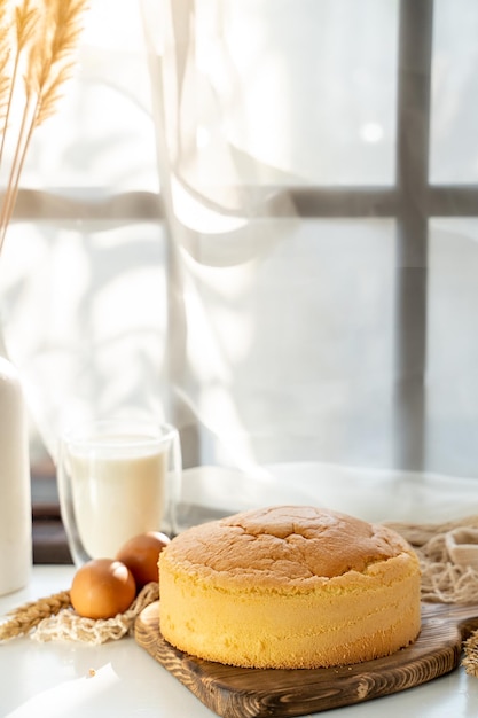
1. depth of the round cake
Give it in centimeters. Return JSON.
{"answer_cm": 89.5}
2. Determine whether the glass of milk at pixel (117,484) is narrower than 5.1 centimetres. Return JSON.
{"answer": false}
3. Determine whether the brown egg at pixel (102,588) is wider than 9 centimetres. Return JSON.
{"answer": false}
4. Along whichever side is longest, how long is the round cake (centimeters)? Return JSON.
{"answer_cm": 16.7}
